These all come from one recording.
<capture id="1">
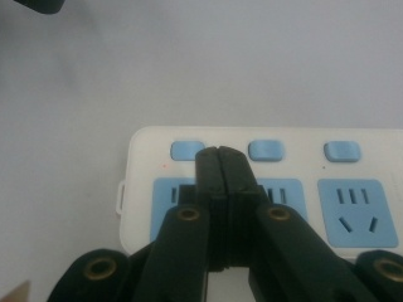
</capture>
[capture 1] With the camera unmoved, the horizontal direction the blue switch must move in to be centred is left.
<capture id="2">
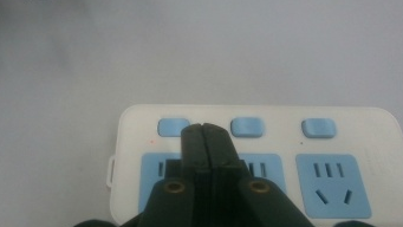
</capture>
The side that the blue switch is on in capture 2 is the right.
